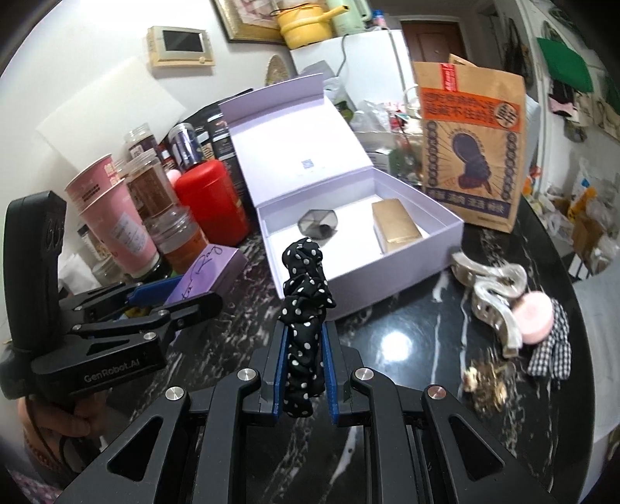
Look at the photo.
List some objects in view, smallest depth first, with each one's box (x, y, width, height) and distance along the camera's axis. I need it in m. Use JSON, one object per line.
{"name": "purple box", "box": [166, 244, 81, 60], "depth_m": 0.171}
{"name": "silver wavy hair claw", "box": [451, 251, 76, 108], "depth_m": 0.176}
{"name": "pink paper cup", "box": [80, 181, 79, 97], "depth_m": 0.232}
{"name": "gold box", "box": [372, 198, 50, 55], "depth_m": 0.272}
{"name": "red plastic container", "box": [174, 160, 76, 86], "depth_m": 0.352}
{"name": "purple box", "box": [220, 75, 244, 244], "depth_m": 0.399}

